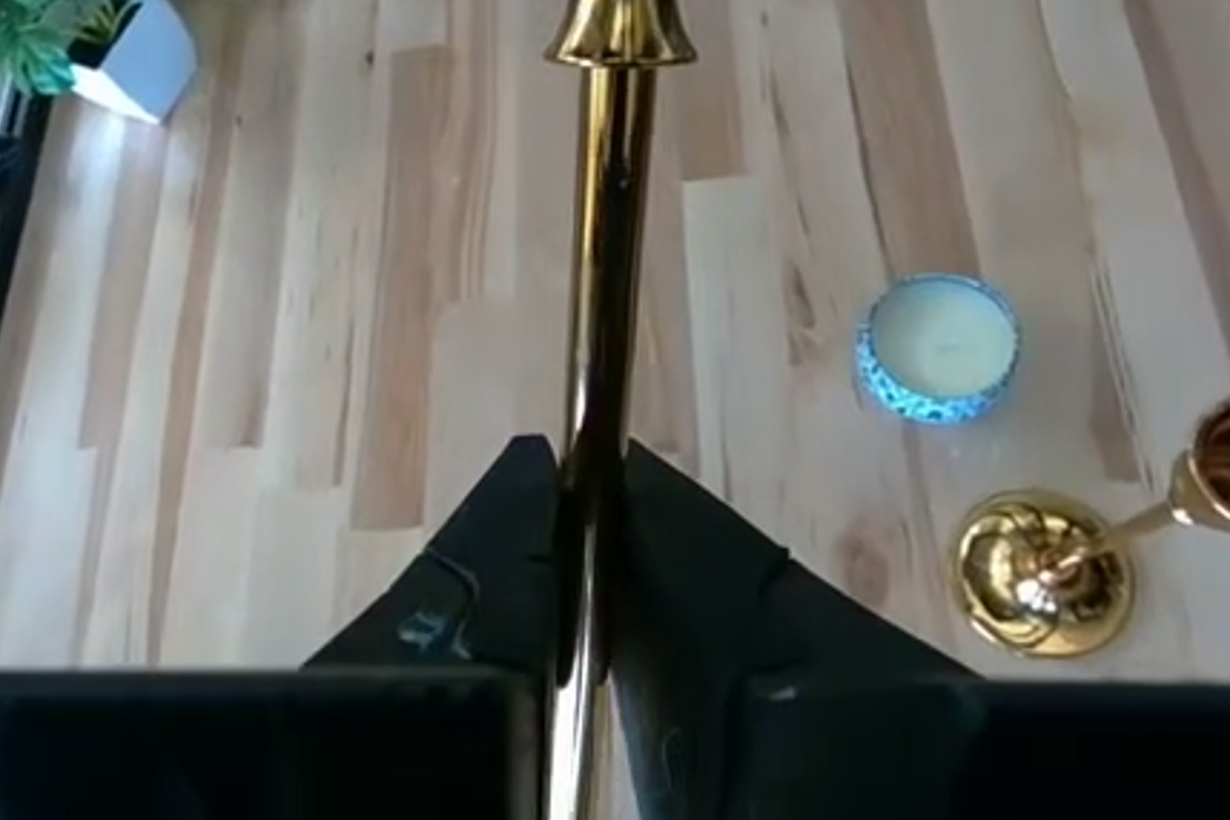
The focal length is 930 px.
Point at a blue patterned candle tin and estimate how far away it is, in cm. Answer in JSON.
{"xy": [936, 334], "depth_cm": 39.3}
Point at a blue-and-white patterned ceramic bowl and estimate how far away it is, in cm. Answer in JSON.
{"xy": [936, 411], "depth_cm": 38.8}
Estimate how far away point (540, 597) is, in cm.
6.9
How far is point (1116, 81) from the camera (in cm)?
44.6
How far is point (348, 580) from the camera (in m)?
0.450
